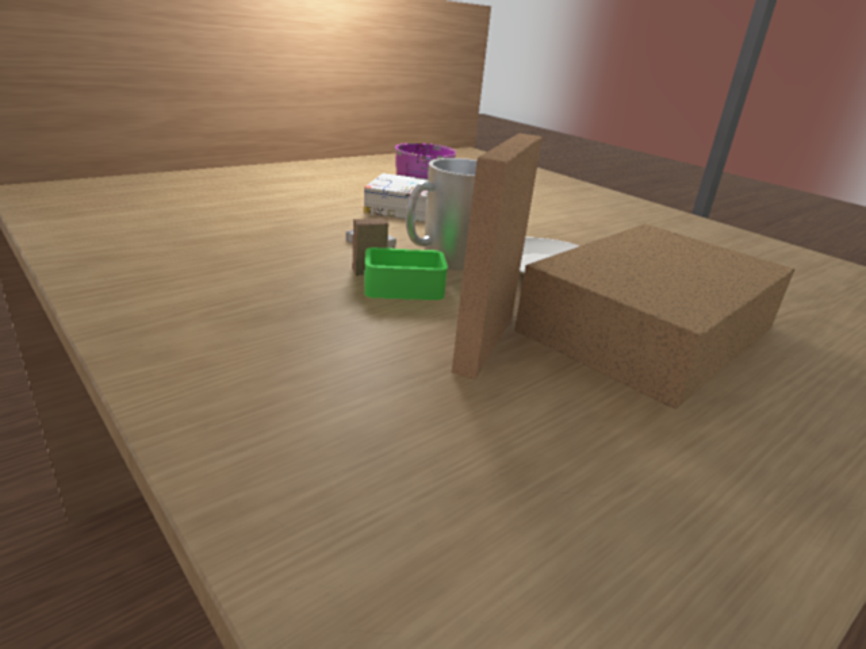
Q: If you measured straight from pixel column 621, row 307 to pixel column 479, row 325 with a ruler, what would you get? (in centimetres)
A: 11.6
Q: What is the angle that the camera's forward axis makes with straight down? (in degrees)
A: 62
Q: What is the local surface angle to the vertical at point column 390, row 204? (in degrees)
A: 0
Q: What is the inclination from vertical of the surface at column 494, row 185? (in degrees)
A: 0
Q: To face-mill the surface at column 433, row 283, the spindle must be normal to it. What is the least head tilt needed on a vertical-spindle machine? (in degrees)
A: 90
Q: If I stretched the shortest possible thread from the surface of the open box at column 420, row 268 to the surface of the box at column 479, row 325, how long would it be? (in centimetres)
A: 5.4
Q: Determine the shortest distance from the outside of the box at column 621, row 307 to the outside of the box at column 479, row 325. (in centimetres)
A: 0.8
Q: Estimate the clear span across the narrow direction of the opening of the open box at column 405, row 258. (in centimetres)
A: 4.6
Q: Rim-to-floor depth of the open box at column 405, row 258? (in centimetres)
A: 2.9
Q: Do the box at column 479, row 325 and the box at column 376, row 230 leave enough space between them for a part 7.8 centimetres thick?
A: Yes.
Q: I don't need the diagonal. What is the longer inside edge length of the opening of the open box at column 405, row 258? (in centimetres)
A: 7.3
